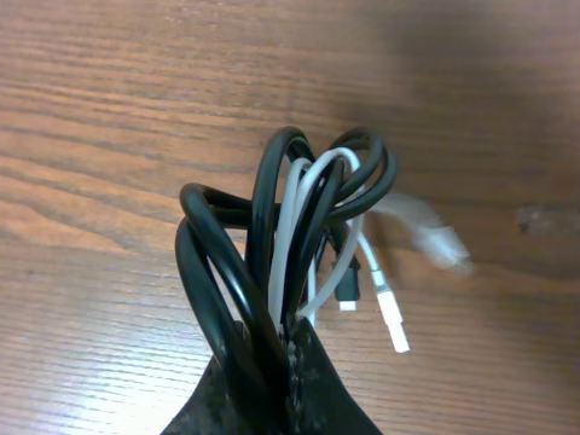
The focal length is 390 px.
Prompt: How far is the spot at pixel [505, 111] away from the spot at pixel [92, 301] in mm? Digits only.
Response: 250

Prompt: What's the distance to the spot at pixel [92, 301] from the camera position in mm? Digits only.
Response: 206

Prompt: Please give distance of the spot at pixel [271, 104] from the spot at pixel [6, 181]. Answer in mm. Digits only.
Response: 159

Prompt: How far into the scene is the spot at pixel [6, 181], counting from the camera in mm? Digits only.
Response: 212

